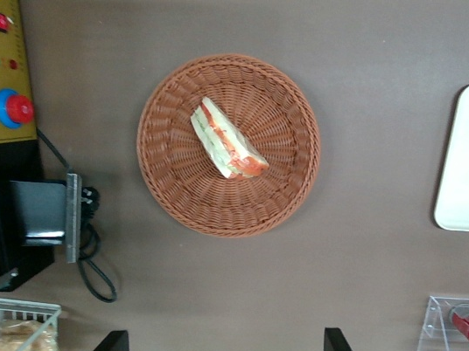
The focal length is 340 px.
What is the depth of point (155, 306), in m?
0.673
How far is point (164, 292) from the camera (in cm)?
66.6
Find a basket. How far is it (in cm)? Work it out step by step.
Pixel: (158, 161)
Opposite edges: (137, 153), (320, 138)
Size in the image = sqrt((320 - 137)**2 + (153 - 138)**2) = 184 px
Actual size ~ 29.6 cm
Distance from the camera = focal length * actual size / size in the image = 340 * 29.6 / 184 = 54.7 cm
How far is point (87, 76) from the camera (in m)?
0.568
